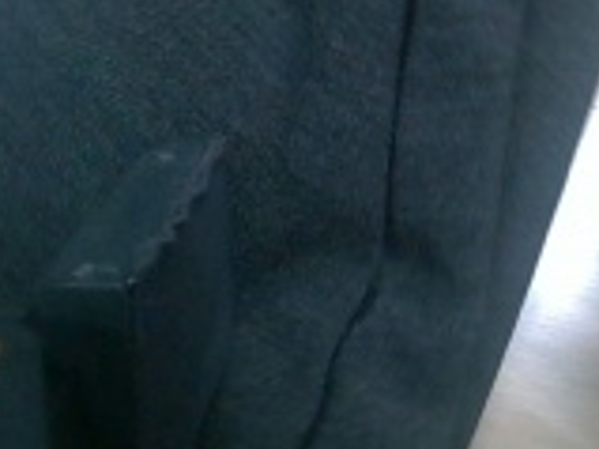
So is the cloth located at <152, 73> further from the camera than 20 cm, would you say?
No
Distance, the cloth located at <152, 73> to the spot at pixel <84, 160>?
About 1.6 cm
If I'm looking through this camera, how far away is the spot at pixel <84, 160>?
About 12.1 cm
